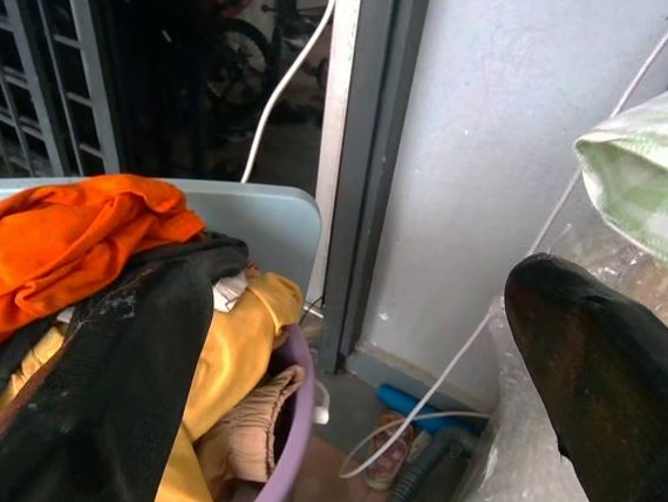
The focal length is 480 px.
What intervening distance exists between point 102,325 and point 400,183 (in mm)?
810

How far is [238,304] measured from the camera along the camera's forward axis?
0.342 meters

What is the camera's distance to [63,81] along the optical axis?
1137 millimetres

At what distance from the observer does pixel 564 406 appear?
0.268 ft

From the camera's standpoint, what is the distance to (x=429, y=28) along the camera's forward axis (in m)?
0.709

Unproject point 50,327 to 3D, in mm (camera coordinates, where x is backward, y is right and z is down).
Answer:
(-298, -178, 48)

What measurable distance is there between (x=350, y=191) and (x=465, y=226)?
0.209m

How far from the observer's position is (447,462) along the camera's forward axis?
946 millimetres

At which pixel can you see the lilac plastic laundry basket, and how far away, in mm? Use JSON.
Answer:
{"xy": [268, 493], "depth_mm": 301}

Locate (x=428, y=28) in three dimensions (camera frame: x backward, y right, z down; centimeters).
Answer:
(-71.0, 14.0, -32.9)

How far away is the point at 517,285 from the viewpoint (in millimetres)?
99

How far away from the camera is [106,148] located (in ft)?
3.774

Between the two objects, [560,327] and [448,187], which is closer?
[560,327]

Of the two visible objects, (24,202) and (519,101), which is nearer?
(24,202)

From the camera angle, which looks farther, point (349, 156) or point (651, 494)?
point (349, 156)

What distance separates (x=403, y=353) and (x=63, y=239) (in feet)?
2.748

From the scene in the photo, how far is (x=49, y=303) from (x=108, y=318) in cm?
25.5

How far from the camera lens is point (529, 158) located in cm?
72.5
